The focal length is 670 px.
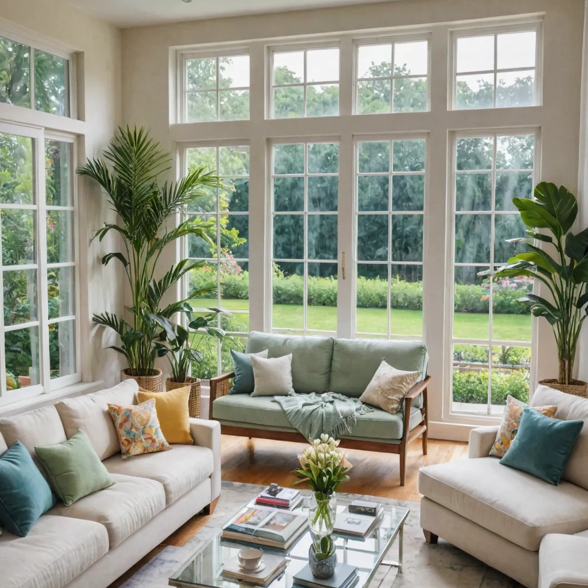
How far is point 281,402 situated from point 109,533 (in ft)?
6.58

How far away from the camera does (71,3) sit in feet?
17.6

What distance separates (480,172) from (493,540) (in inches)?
121

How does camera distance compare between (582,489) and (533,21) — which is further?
(533,21)

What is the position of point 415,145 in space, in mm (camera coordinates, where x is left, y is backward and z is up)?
(-996, -5518, 1216)

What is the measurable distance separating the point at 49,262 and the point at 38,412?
2203mm

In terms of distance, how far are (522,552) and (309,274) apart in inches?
127

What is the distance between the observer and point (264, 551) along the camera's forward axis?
2.94 m

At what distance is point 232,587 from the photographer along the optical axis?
2667 mm

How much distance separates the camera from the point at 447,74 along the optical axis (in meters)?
5.34

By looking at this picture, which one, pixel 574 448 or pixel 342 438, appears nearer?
pixel 574 448

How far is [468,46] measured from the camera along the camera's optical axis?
5.35 m

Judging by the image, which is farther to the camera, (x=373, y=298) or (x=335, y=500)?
(x=373, y=298)

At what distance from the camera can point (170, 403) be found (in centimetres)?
401

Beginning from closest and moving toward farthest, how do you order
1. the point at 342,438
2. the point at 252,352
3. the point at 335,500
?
the point at 335,500, the point at 342,438, the point at 252,352

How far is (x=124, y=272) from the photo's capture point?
6.22m

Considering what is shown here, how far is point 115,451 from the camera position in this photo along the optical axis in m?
3.79

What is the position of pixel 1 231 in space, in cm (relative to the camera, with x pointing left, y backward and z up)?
(208, -477, 45)

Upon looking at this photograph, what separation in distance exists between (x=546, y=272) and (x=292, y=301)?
2166mm

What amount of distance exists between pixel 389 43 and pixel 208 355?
3.12 metres

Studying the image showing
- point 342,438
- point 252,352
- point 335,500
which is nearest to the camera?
point 335,500

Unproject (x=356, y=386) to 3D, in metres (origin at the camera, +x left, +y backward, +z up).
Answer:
(-0.47, -5.08, -0.70)

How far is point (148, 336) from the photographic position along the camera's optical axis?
575cm
